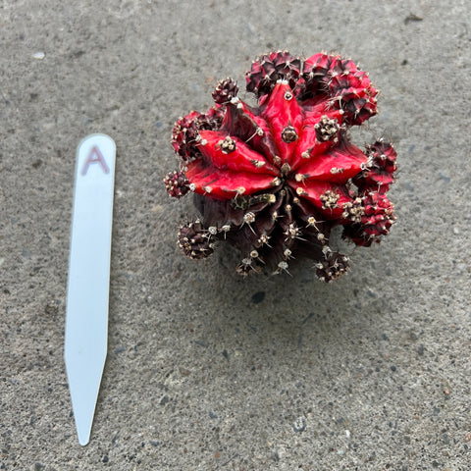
Q: Of the crown of cactus and the white plastic label, which is a longer way from the camera?
A: the white plastic label
Q: Now find how far the crown of cactus at (284, 167) is from the white plastic label at (90, 276). I need it in centimeters.
A: 10.5 centimeters
Q: For this image, determine the depth of point (438, 19). I need it in centimeters.
A: 34.6 centimeters
Q: How far away does point (383, 254) sit from the point where this was shot in centimeters?
A: 31.4 centimeters
Q: If I'm looking through this camera, how far away is point (92, 282) in centimeters?
A: 31.3 centimeters
